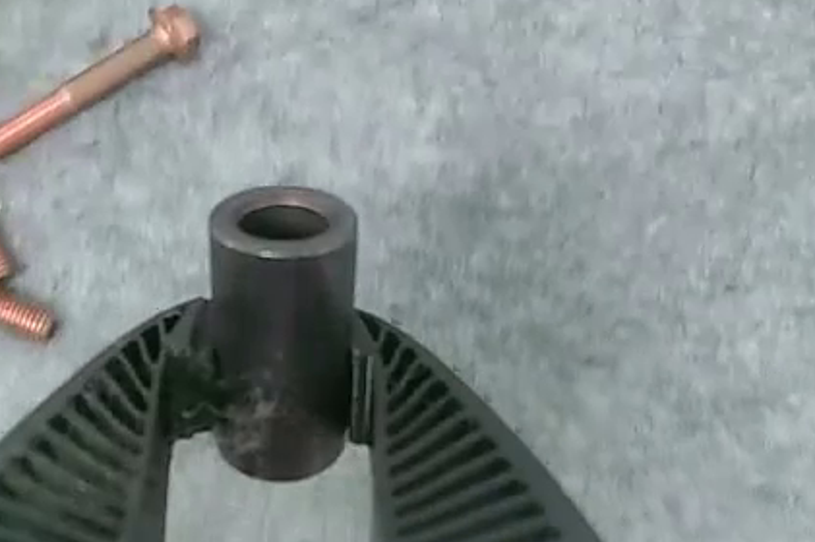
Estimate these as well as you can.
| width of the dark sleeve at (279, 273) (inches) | 0.8 |
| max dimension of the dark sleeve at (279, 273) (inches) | 1.7 |
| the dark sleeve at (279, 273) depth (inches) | 4.5 |
